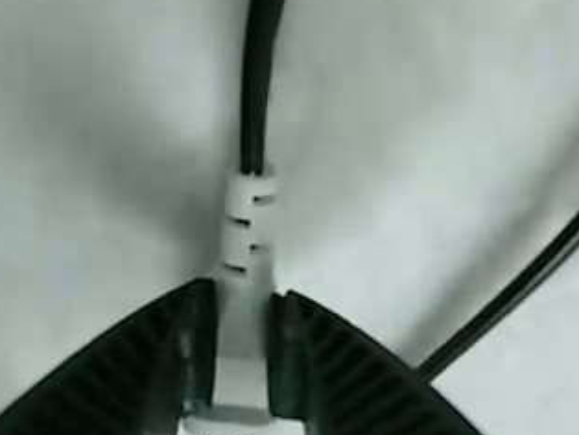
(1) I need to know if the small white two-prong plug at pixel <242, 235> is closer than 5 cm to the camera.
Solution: no
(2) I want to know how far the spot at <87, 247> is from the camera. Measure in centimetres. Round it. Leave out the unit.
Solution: 12
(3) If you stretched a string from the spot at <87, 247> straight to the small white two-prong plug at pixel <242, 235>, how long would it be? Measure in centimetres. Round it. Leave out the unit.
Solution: 2
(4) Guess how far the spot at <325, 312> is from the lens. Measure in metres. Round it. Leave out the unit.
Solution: 0.11
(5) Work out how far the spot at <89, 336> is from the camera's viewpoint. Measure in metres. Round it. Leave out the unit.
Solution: 0.13
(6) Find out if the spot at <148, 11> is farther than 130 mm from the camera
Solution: no
